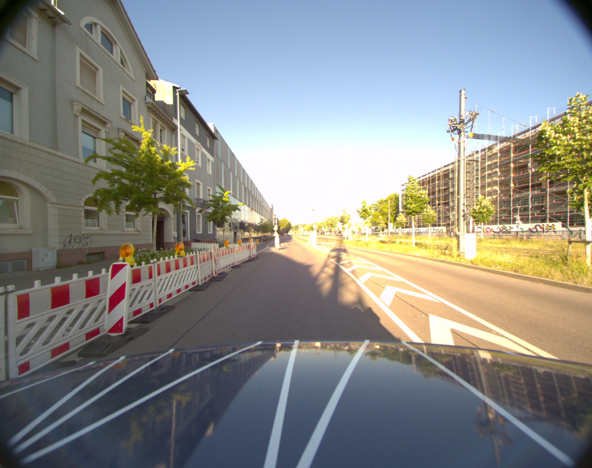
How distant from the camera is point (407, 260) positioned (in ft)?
38.6

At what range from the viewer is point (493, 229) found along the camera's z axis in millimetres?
43194

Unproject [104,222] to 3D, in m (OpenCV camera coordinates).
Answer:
(-10.79, -0.75, 11.65)

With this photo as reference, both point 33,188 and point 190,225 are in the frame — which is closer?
point 33,188

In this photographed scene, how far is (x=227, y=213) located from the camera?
19351 millimetres

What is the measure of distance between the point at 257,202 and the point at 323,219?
2469 cm

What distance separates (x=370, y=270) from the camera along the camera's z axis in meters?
9.15

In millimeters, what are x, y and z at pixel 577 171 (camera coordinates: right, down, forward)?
(9181, -2116, 6822)

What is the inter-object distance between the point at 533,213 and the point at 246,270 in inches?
2183

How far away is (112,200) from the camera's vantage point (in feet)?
28.2

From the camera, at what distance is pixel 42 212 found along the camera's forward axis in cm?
881

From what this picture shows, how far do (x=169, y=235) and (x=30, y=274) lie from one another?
10.0 m

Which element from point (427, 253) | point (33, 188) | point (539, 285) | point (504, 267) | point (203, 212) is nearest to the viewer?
point (539, 285)

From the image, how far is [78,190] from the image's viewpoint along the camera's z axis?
33.5 ft

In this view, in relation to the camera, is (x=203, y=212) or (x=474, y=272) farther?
(x=203, y=212)

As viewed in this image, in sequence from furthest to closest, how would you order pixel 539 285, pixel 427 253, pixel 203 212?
pixel 203 212 → pixel 427 253 → pixel 539 285

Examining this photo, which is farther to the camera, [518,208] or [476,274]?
[518,208]

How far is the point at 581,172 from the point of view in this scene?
7124 mm

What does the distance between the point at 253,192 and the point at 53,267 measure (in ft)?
177

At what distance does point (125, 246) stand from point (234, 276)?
9408mm

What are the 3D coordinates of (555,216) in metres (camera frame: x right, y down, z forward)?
(44.16, -3.44, 35.53)

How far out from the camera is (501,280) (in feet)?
21.8

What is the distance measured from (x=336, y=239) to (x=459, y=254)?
2935cm
